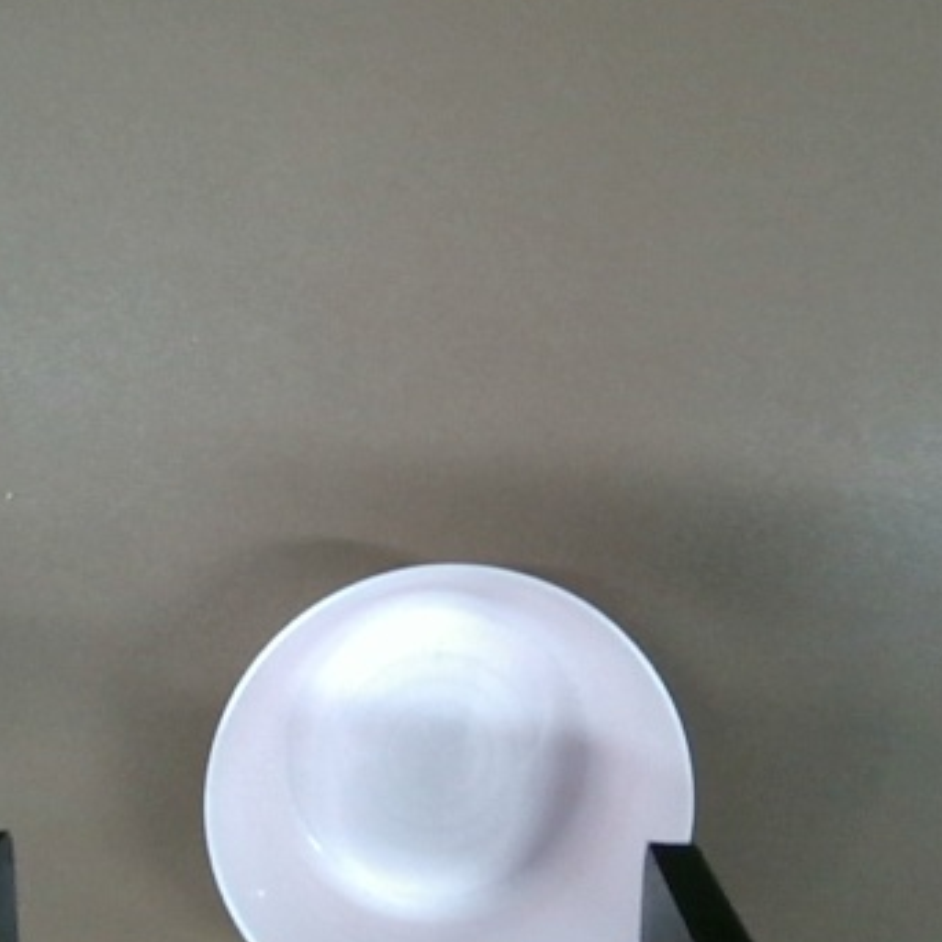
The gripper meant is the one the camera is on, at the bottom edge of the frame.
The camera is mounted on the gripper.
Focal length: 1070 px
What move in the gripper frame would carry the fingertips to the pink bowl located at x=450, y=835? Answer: 1.0in right, 1.7in down, 5.2in forward
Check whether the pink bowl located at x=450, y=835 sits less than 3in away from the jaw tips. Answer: no
